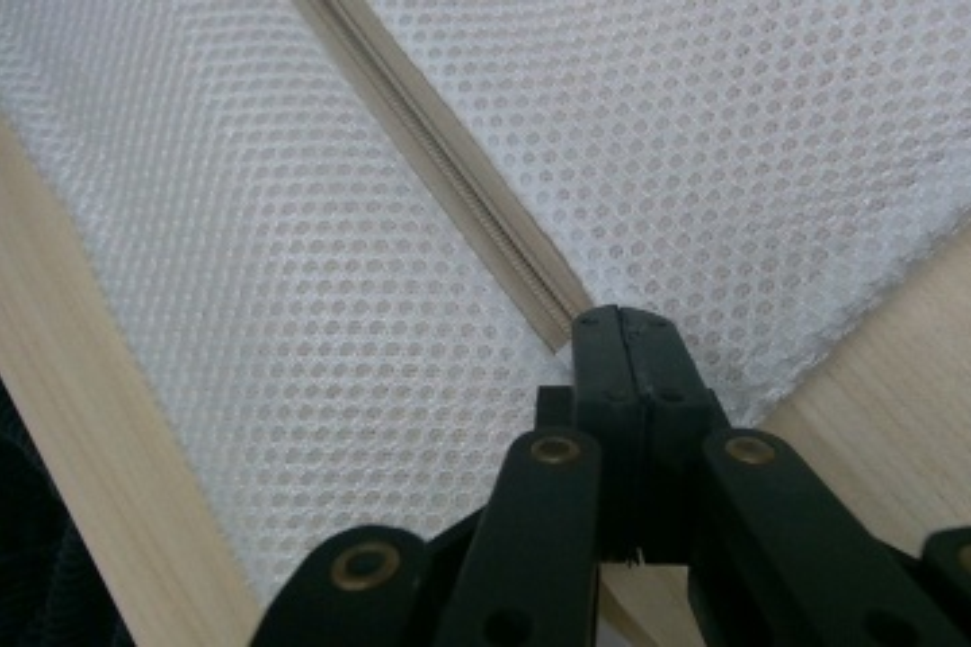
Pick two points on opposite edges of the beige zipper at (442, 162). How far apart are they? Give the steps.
Physical size ≈ 1.4 cm
Opposite edges: (421, 179), (472, 140)
Size in pixels = sqrt((472 - 421)^2 + (179 - 140)^2) = 64 px
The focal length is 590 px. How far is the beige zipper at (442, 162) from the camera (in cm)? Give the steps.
Depth = focal length * physical size / size in pixels = 590 * 1.4 / 64 = 12.9 cm
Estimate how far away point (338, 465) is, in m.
0.119
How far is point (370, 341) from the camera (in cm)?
12.1
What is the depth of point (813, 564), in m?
0.052
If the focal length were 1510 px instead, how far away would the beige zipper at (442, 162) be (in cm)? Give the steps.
Depth = focal length * physical size / size in pixels = 1510 * 1.4 / 64 = 33.0 cm
